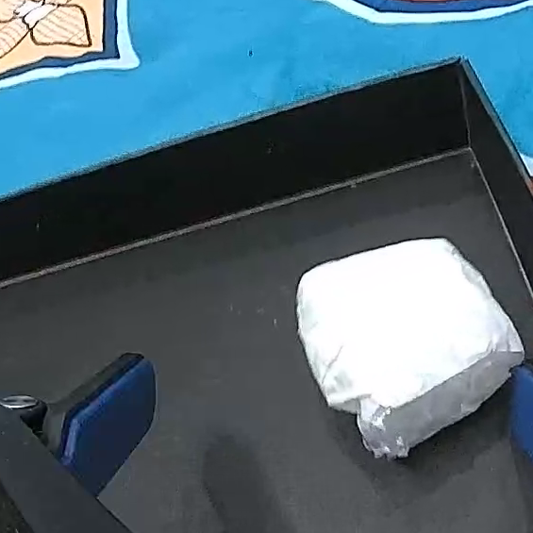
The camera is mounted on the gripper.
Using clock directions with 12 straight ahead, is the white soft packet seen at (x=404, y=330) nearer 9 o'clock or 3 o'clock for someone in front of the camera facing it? 9 o'clock
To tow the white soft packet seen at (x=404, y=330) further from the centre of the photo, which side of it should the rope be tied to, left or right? right
